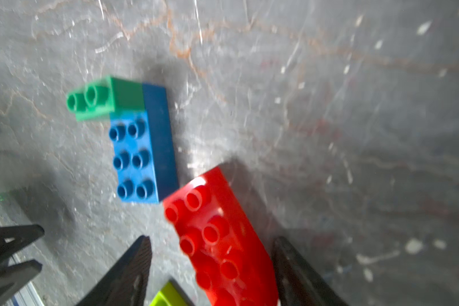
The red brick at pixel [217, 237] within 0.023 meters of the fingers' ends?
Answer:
yes
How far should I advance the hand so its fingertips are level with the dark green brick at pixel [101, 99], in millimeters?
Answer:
The dark green brick at pixel [101, 99]: 24 millimeters.
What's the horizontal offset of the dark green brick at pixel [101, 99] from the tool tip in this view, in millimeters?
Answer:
54 millimeters left to line up with the dark green brick at pixel [101, 99].
